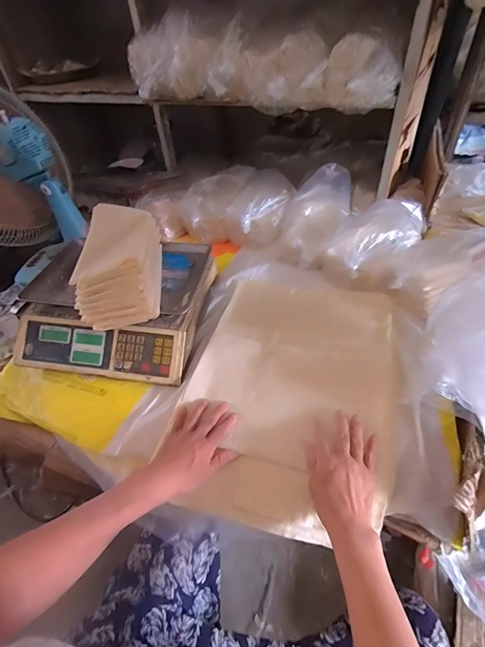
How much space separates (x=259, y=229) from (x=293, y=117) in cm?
114.0

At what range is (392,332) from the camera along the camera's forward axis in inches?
23.56

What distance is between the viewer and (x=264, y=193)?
2.769 ft

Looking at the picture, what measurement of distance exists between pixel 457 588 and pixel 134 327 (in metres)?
0.775

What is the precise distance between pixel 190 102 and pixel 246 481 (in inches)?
36.00

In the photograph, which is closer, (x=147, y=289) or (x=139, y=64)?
(x=147, y=289)

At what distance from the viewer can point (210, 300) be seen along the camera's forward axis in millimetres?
719

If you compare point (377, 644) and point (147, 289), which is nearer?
point (377, 644)

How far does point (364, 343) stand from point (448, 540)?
0.981 feet

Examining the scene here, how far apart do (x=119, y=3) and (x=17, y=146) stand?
0.640 meters

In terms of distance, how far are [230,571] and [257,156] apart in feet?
4.536

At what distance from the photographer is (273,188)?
86.0cm

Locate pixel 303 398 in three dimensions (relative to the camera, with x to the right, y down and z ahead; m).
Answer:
(0.097, 0.120, 0.519)

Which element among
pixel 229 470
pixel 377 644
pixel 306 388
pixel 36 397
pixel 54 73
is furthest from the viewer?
pixel 54 73

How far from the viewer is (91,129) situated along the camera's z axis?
1.286m

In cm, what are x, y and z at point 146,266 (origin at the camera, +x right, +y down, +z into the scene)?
(-15.9, -9.4, 53.9)

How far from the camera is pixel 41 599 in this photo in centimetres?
33.0

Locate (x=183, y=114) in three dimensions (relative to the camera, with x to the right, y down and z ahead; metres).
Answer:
(-0.225, -0.794, 1.231)

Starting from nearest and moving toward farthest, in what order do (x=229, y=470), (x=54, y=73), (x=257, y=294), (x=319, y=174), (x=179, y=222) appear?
(x=229, y=470)
(x=257, y=294)
(x=319, y=174)
(x=179, y=222)
(x=54, y=73)

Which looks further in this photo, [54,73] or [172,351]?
[54,73]

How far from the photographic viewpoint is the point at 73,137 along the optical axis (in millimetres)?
1275

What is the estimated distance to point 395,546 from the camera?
30.57 inches

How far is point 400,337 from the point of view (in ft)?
1.916
